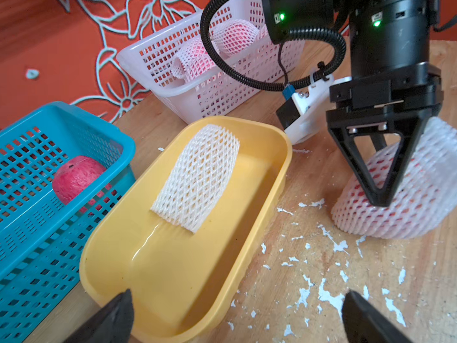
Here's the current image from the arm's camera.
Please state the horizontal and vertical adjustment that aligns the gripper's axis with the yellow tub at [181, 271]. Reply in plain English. The in-plane displacement from the gripper axis to the yellow tub at [181, 271] amounts to 66 millimetres to the left and 115 millimetres down.
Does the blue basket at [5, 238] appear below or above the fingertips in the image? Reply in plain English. The blue basket at [5, 238] appears above the fingertips in the image.
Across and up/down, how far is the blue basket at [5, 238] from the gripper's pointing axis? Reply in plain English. Aligning the claw with the blue basket at [5, 238] in the gripper's frame takes 365 millimetres to the left and 144 millimetres down.
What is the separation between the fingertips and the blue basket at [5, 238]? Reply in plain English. Measured from the fingertips, the blue basket is 441 millimetres away.
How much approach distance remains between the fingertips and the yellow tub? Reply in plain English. Only counting the approach direction, the yellow tub is forward of the fingertip plane by 118 millimetres.
